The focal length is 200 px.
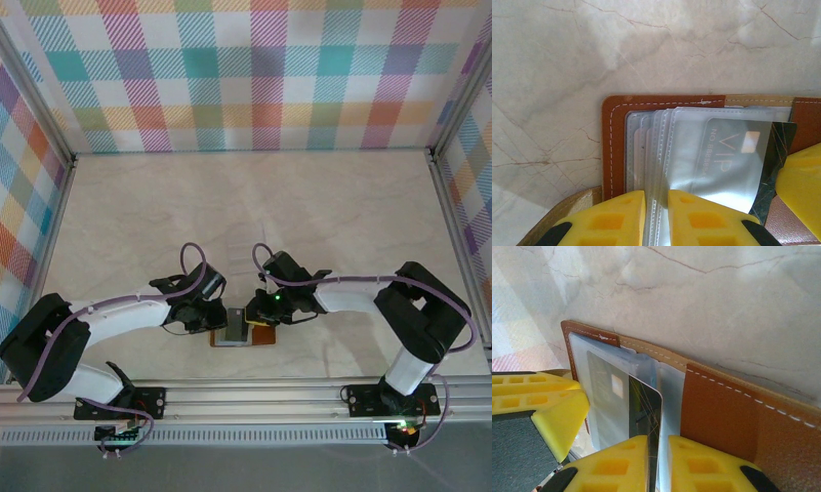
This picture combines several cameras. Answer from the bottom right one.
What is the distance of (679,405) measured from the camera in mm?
90

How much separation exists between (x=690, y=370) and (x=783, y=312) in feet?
0.112

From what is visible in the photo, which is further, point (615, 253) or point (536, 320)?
point (536, 320)

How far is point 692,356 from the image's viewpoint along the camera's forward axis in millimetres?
79

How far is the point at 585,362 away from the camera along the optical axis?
12.1cm

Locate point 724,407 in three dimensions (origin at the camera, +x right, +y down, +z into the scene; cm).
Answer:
(2.5, 1.3, 7.1)

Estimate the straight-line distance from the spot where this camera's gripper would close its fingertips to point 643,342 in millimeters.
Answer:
48

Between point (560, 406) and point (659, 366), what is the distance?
61 millimetres

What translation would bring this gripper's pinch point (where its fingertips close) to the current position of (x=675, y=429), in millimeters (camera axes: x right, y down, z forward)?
(9, -6, 4)

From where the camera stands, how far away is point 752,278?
0.056 meters

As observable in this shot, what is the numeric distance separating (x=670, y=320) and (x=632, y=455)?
5.2 cm

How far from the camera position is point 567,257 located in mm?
108

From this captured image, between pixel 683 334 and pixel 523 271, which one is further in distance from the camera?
pixel 523 271

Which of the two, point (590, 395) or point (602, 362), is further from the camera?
point (590, 395)

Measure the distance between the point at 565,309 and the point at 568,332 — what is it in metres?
0.015

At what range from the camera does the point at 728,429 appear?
0.072m

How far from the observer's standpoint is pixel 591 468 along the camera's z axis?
6.4cm

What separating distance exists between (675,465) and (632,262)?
7.8cm

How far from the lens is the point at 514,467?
99mm

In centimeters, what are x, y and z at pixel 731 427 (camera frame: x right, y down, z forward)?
(2.7, 2.0, 7.1)

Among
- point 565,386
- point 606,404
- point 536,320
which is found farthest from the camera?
point 536,320

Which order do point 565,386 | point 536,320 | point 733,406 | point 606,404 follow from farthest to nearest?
point 536,320
point 565,386
point 606,404
point 733,406

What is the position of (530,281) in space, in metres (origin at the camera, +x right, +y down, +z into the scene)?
(-0.093, -0.066, 0.150)

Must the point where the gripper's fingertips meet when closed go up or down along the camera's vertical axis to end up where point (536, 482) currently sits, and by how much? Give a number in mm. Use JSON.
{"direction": "down", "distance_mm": 26}

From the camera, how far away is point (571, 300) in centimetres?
12.2

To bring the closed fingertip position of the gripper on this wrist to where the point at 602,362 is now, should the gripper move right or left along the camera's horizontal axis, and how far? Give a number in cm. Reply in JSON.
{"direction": "left", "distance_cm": 2.8}

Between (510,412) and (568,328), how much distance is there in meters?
0.061
